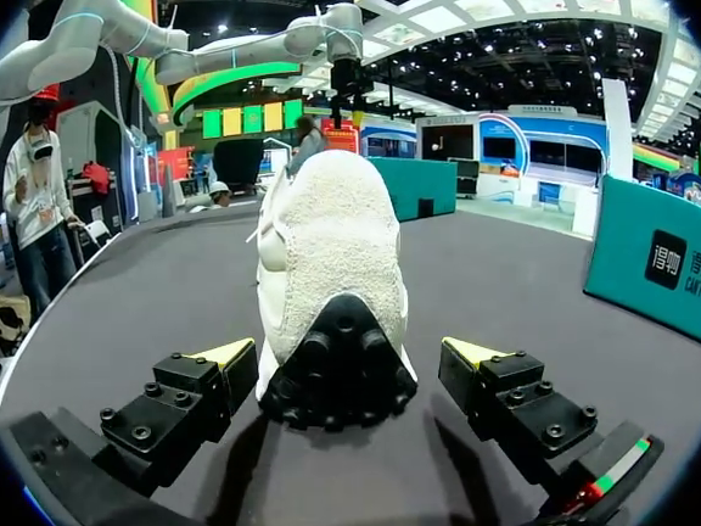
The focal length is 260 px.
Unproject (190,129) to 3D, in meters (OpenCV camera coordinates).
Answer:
(-4.693, -3.859, 5.749)

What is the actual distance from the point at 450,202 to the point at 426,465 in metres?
0.666

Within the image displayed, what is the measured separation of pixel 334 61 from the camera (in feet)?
1.663

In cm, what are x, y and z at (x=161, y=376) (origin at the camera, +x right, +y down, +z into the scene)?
(-6.3, 3.9, 6.4)

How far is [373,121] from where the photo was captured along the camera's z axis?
7313 millimetres

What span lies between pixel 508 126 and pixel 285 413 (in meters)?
8.205

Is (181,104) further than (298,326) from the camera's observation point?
Yes

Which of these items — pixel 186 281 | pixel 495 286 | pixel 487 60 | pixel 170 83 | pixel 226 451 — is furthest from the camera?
pixel 487 60

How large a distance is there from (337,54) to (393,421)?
0.714 metres

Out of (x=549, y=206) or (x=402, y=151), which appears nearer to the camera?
(x=549, y=206)

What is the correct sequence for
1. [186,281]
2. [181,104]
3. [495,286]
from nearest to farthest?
[495,286] < [186,281] < [181,104]

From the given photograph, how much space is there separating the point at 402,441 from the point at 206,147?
8062mm

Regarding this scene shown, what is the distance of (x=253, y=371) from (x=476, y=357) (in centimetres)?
10.2

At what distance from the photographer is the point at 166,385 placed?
6.3cm

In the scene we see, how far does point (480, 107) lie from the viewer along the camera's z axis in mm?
6116

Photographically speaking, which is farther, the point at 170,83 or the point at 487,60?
the point at 487,60

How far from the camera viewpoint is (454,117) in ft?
21.955

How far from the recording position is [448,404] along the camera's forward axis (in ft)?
0.406

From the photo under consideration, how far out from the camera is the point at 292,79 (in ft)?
21.258

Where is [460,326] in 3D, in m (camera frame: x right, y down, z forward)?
(0.091, 0.053, 0.195)

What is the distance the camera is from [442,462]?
0.295ft

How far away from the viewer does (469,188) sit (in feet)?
18.137

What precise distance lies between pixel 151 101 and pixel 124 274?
836.9cm
